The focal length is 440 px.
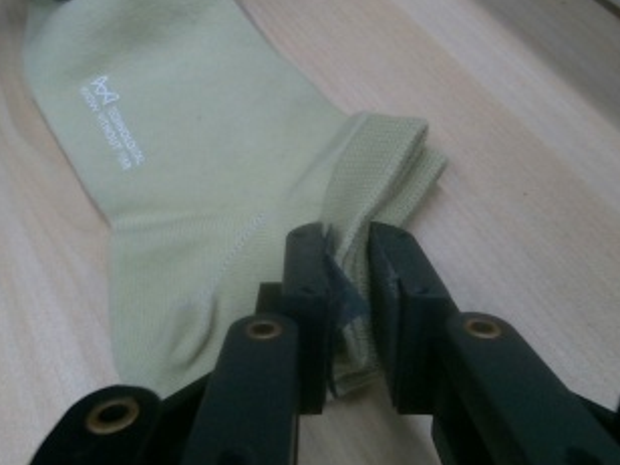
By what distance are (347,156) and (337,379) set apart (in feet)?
0.17

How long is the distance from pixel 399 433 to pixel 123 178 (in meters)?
0.10

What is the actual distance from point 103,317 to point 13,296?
3.1 centimetres

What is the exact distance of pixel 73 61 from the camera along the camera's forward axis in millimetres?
159

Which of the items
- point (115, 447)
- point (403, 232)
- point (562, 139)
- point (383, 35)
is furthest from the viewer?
point (383, 35)

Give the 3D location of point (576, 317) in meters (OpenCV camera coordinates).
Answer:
(0.066, 0.021, 0.109)

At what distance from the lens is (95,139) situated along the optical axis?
14.0 cm

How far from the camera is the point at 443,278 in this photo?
116 mm

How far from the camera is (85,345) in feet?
0.39

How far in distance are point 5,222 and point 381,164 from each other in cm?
12.1

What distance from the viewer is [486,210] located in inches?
4.83

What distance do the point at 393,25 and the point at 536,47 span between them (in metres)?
0.05

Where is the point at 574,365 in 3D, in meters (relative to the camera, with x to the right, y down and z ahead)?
(0.063, 0.032, 0.104)

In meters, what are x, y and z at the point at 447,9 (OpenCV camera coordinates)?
(0.049, -0.080, 0.156)

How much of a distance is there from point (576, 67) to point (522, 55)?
1.7 centimetres

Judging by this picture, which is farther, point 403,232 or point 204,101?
point 204,101

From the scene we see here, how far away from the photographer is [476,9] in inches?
6.08

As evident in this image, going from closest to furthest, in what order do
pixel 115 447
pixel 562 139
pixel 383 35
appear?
pixel 115 447
pixel 562 139
pixel 383 35

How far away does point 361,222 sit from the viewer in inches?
3.78

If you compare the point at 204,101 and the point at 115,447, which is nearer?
the point at 115,447

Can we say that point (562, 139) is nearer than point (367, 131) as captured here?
No

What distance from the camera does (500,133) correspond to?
132 mm

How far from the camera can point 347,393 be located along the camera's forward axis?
0.314 ft
